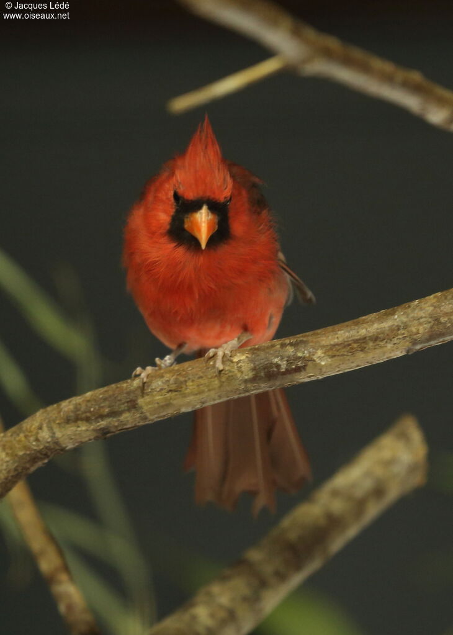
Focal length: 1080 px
Query: The thin twig at (226, 84) — how wide is it in reality, in centimetres? Number only.
Result: 0.8
Query: Figure out the length of the thin twig at (226, 84). In centimetres, please. Number only.
Result: 6.2
